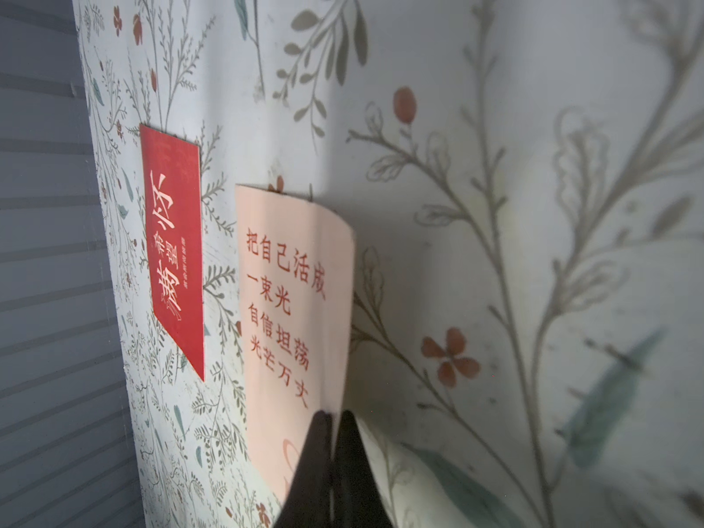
Question: How far away from the viewer does the peach postcard located at (289,320) sit? Give it in centimetres. Leave out the unit.
Answer: 11.2

Question: So how far away from us is the spot at pixel (467,229) in this picture? Give it in centimetres. Leave out the unit.
Answer: 6.7

Question: Is the spot at pixel (638,423) farther from the camera than the spot at pixel (42,170), or is it the other way around?
Answer: spot at pixel (42,170)

Question: From this vantage point, how far off is the spot at pixel (298,254)? Give it in centimetres. Leave out the unit.
Answer: 10.3

Question: Find the real distance, not the image one, between the spot at pixel (467,229) and the peach postcard located at (289,320). Give it in centimetres. Leave out the unit.
Answer: 7.2

Question: please estimate depth for the spot at pixel (81,235)
Give it in centimetres. Leave out the unit.
Answer: 34.5

Question: Is the spot at pixel (434,371) nearer the camera than the spot at pixel (27,197) is? Write 1 for yes and 0 for no.
Answer: 1

Question: The spot at pixel (81,235) from the spot at pixel (434,371), distance? Give it in centimetres. Leave out the unit.
Answer: 44.8

